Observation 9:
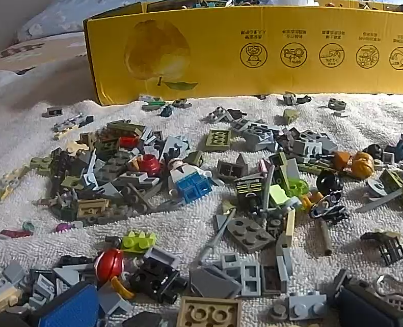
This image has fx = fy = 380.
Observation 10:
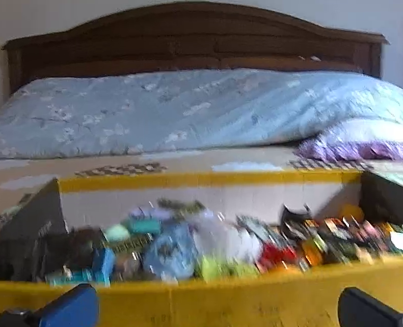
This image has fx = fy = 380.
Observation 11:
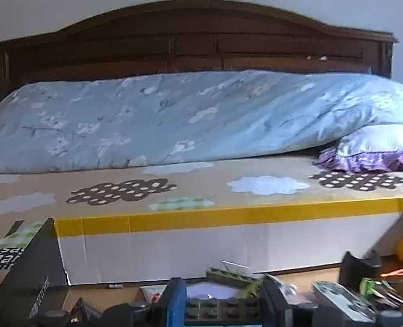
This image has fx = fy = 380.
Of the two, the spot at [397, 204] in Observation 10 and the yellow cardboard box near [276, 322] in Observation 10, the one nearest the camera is the yellow cardboard box near [276, 322] in Observation 10.
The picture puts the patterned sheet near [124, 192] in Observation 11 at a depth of 90.6cm.
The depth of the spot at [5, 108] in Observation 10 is 162.0cm.
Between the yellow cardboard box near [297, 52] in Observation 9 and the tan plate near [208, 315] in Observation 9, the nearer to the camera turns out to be the tan plate.
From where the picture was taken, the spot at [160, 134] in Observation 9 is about 28.6cm away.
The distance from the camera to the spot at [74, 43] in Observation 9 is 109.7cm.
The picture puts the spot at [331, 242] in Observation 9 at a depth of 17.3cm.
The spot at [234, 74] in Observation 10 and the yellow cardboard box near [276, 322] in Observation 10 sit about 145.3cm from each other.
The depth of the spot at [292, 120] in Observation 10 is 131.1cm.
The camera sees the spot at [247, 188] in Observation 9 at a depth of 20.3cm.
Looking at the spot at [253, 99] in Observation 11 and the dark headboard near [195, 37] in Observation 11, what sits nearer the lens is the spot at [253, 99] in Observation 11.
